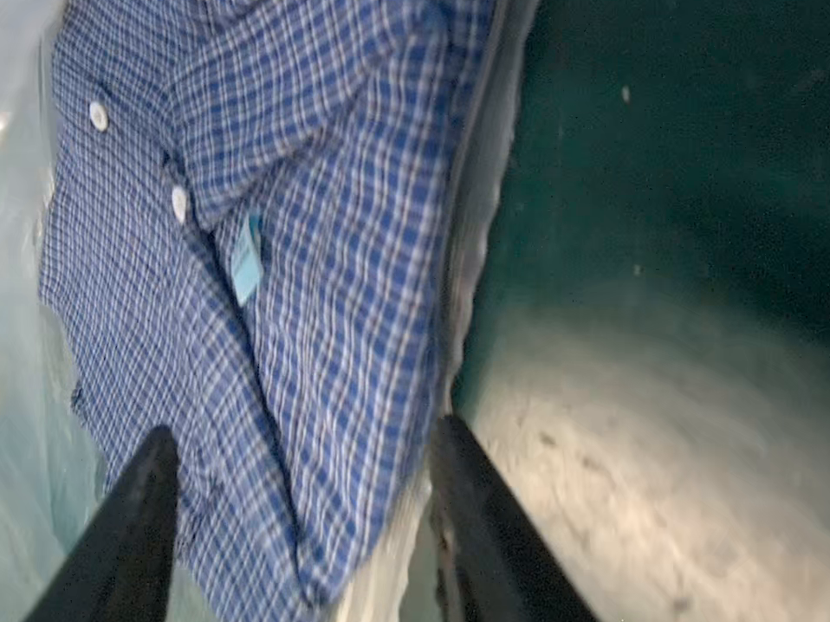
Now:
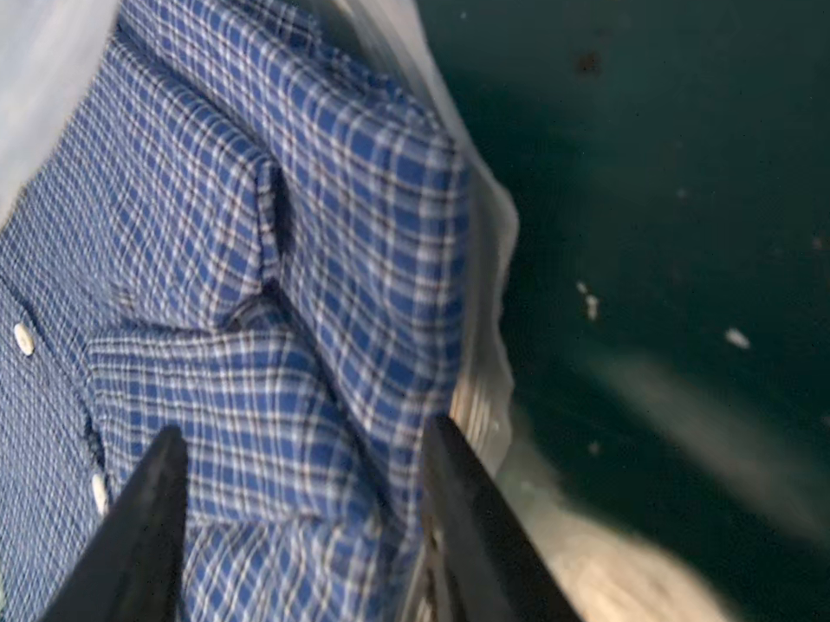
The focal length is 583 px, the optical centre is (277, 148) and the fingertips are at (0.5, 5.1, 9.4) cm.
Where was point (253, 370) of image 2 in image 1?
out of view
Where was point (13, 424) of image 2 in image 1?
[87, 209]
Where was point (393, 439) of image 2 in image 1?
out of view
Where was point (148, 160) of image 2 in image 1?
out of view
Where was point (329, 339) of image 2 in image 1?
out of view
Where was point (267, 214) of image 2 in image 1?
out of view
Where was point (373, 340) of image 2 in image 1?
out of view
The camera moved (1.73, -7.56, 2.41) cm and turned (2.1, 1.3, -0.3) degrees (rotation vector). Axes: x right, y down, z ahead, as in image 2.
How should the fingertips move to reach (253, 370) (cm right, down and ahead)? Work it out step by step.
In image 1: out of view, so can't triangulate
Depth ≈ 12.7 cm
Right of the camera ≈ -0.5 cm
Down from the camera ≈ 4.5 cm
Offset = (right, down, depth) - fingertips = (-0.5, 4.5, 12.7) - (0.5, 5.1, 9.4) = (-1.0, -0.6, 3.3) cm
Would closing now pinch that exact spot? no
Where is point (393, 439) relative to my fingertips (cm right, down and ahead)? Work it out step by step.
In image 1: out of view, so can't triangulate
Depth ≈ 10.4 cm
Right of the camera ≈ 2.1 cm
Down from the camera ≈ 4.8 cm
Offset = (right, down, depth) - fingertips = (2.1, 4.8, 10.4) - (0.5, 5.1, 9.4) = (1.6, -0.3, 1.0) cm
Would closing now pinch that exact spot? maybe
